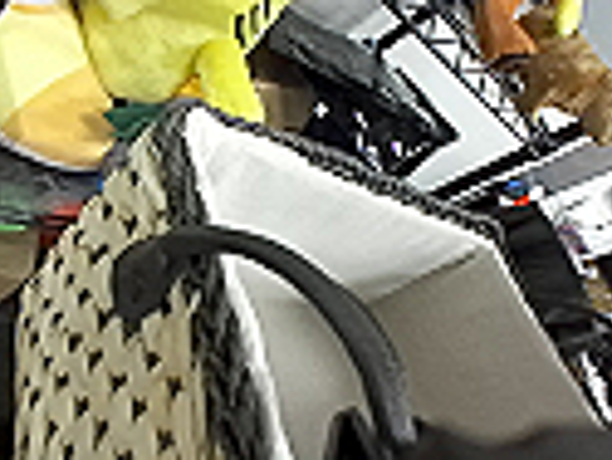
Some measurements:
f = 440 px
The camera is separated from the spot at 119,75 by 44.4 centimetres.
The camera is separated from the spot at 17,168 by 45.6 centimetres.
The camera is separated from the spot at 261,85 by 54.2 centimetres.
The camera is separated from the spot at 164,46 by 42.5 centimetres.
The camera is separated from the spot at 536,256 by 145.0 centimetres.
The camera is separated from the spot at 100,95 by 45.7 centimetres.
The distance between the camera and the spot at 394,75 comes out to 71.4 centimetres.
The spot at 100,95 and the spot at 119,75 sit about 3.4 centimetres from each other.
